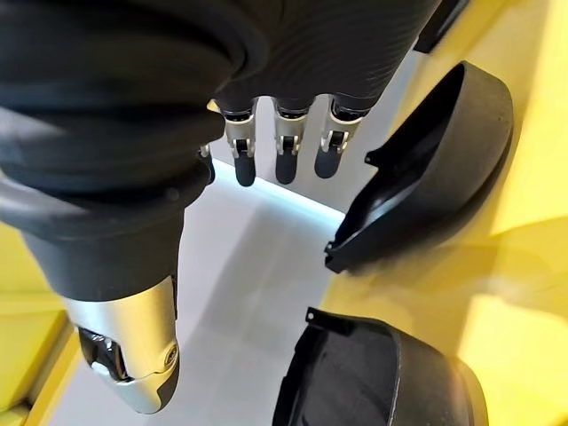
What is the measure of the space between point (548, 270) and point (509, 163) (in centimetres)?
8.0

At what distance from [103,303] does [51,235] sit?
2.3cm

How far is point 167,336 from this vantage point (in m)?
0.08

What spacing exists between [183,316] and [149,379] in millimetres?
620

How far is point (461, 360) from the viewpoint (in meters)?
0.14

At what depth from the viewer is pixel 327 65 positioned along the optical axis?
0.244 ft

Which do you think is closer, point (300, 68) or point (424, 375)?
point (300, 68)

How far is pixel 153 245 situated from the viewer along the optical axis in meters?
0.07

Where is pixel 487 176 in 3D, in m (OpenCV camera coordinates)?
(0.129, -0.030, 0.167)

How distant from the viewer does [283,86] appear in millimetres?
82

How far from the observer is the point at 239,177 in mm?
181

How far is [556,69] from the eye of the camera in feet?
0.53

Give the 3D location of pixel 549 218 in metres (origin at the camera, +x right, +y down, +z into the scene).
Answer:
(0.129, -0.004, 0.129)

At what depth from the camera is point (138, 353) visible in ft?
0.25

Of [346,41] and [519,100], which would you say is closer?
[346,41]

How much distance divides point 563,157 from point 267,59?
16.0 centimetres

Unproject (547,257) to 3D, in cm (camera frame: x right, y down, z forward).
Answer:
(12.1, 1.4, 12.2)

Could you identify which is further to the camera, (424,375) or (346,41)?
(424,375)

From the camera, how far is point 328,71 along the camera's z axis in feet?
0.25

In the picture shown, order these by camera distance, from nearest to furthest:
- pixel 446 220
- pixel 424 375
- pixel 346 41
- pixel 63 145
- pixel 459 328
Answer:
1. pixel 63 145
2. pixel 346 41
3. pixel 424 375
4. pixel 459 328
5. pixel 446 220

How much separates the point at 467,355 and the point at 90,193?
0.17 metres

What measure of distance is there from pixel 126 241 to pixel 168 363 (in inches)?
1.77

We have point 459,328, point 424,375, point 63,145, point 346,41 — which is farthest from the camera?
point 459,328
